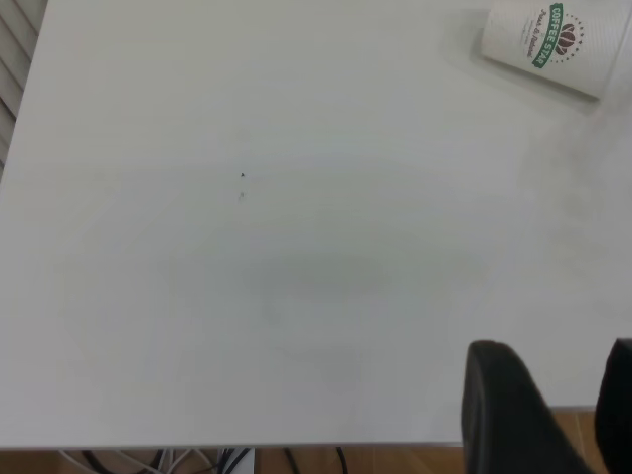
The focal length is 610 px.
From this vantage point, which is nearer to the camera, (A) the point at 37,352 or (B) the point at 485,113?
(A) the point at 37,352

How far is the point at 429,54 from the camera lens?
2.054 feet

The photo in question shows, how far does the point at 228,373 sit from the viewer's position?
48.5 centimetres

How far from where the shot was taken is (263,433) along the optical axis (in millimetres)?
464

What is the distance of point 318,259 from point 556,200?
8.49 inches

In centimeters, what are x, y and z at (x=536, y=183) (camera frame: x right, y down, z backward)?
(19.7, -4.8, -55.3)

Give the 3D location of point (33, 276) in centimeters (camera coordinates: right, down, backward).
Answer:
(-24.0, 3.4, -53.1)

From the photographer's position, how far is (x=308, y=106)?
23.72 inches

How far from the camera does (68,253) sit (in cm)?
53.9

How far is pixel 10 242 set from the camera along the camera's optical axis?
0.546 metres

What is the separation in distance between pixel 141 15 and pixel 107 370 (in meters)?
0.383

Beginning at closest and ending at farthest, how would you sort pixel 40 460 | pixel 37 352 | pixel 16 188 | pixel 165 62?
pixel 37 352 → pixel 16 188 → pixel 165 62 → pixel 40 460

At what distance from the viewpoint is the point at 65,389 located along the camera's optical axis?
1.590ft

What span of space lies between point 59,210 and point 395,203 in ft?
0.984

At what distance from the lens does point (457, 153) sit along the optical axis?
57.1 cm

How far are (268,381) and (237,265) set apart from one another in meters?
0.105

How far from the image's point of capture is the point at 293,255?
53.0cm

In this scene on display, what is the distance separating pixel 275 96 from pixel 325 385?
0.291 metres

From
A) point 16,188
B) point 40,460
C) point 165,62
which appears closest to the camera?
point 16,188

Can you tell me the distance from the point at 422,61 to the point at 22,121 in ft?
1.297

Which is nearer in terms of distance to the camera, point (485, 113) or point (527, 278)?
point (527, 278)

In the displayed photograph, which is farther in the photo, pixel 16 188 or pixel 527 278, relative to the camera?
pixel 16 188

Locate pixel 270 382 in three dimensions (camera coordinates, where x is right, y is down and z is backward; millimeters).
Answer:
(-36, 114, -481)
